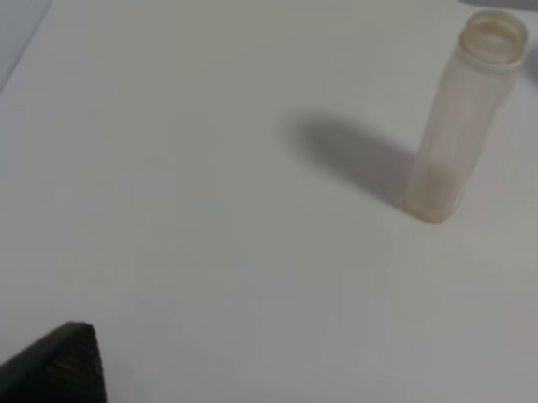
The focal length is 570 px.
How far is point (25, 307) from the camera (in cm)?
36.5
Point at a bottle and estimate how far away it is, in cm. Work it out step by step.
Pixel: (481, 72)
Endpoints: (433, 102), (489, 127)
Span in the image = sqrt((489 - 433)^2 + (127 - 102)^2) = 61 px
Physical span ≈ 3.7 cm
Depth = focal length * physical span / span in the image = 570 * 3.7 / 61 = 34.6 cm
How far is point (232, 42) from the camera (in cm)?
53.5
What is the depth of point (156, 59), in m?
0.518
